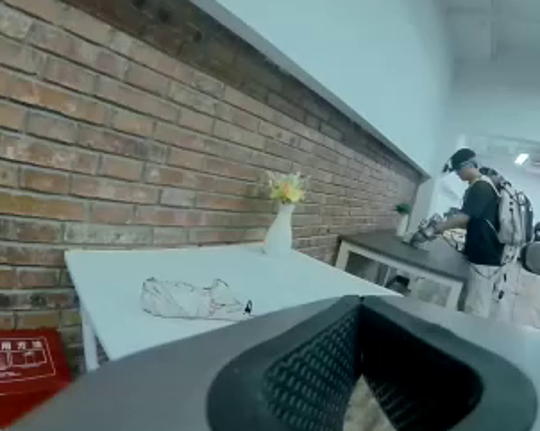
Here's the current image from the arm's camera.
If you measured from the camera, would pixel (480, 8) or the table seen at (120, 269) be closer?
table seen at (120, 269)
Of pixel (476, 56) and pixel (435, 54), which has the smaller depth?
pixel (435, 54)
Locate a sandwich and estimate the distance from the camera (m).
not in the image
